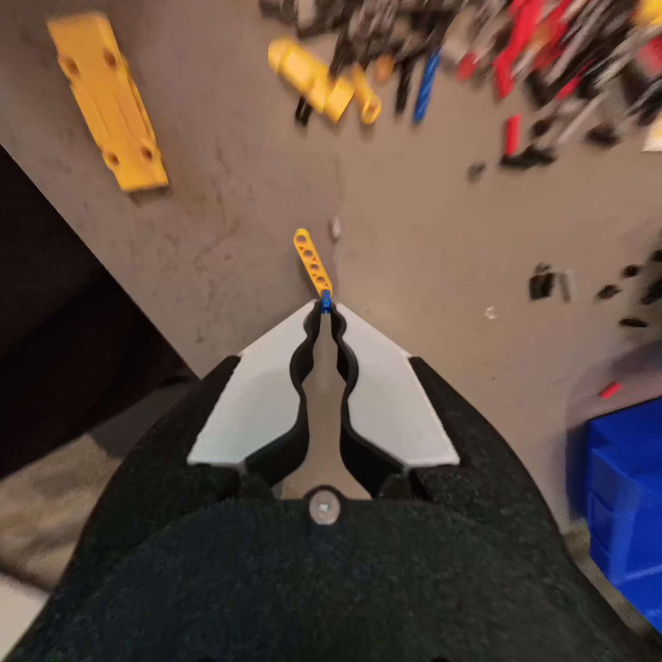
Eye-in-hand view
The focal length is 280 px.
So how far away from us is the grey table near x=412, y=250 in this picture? Depth: 6.6 inches.
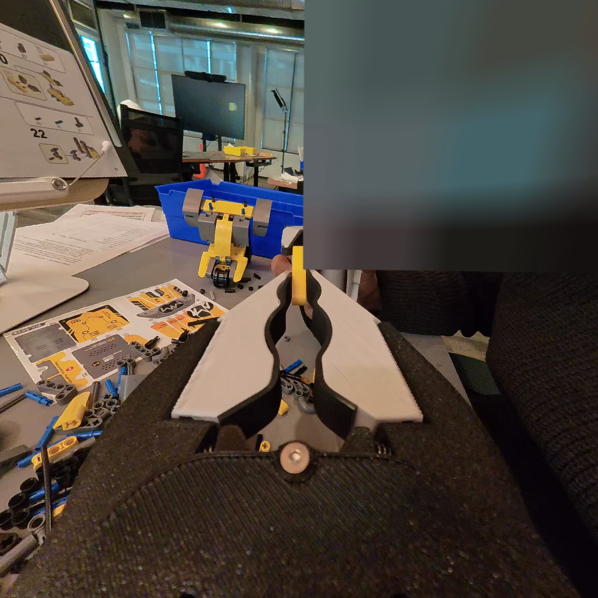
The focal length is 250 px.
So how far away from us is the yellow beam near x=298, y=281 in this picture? Depth: 5.3 inches.
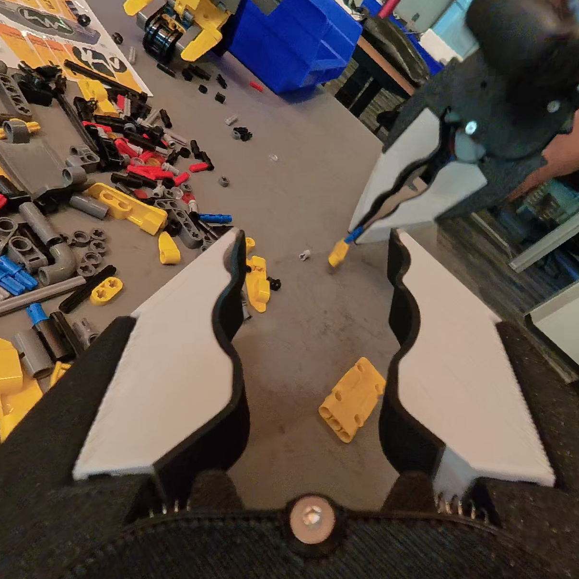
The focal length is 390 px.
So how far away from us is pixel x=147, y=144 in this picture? Depth: 9.7 inches.
